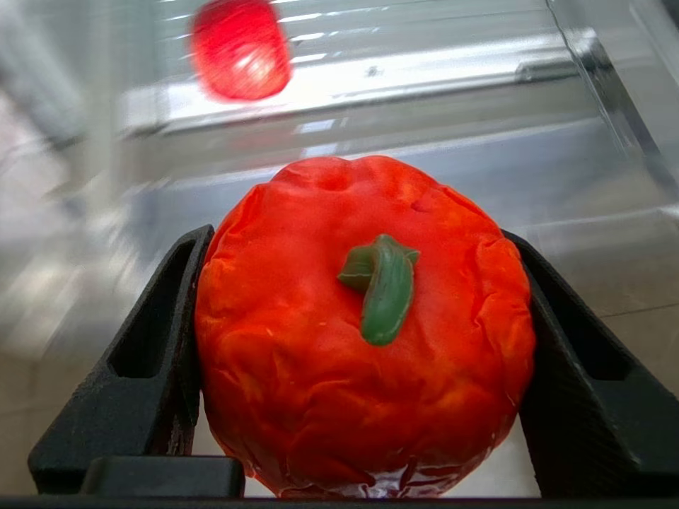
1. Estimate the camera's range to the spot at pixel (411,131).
It's roughly 17.9in from the lens.
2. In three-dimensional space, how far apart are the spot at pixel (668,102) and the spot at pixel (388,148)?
Close to 9.1in.
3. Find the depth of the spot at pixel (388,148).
The spot at pixel (388,148) sits about 17.7in away.
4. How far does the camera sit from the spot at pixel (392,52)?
That's 16.9in.
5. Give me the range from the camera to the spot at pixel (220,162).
The camera is 17.1in from the spot at pixel (220,162).
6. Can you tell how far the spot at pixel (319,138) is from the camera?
17.6in or so.
